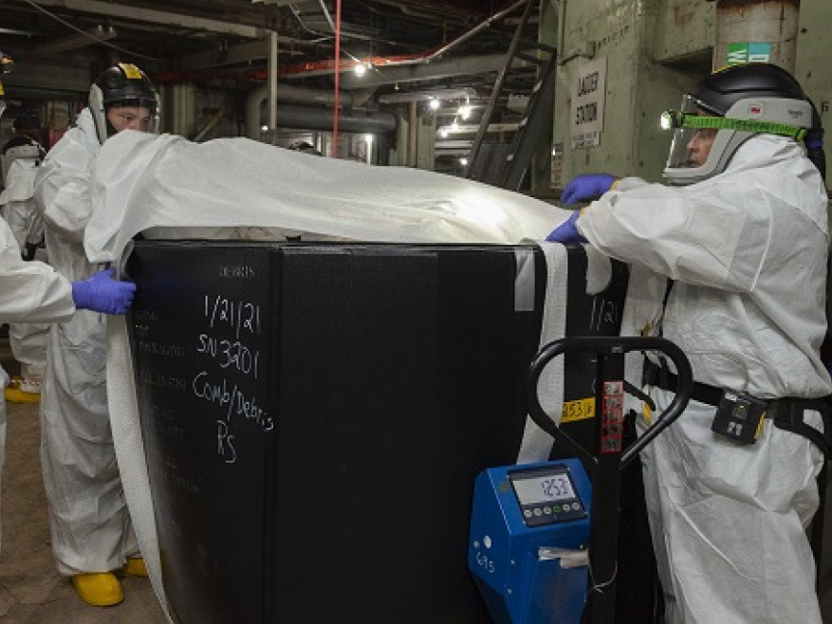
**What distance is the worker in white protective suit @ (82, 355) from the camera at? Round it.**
~2.6 m.

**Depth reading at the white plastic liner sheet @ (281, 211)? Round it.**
~2.0 m.

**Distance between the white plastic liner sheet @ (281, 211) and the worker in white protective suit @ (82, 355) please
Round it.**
~1.0 m.

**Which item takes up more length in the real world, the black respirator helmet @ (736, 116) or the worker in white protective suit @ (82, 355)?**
The worker in white protective suit.

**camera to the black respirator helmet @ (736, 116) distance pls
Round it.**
~2.1 m.

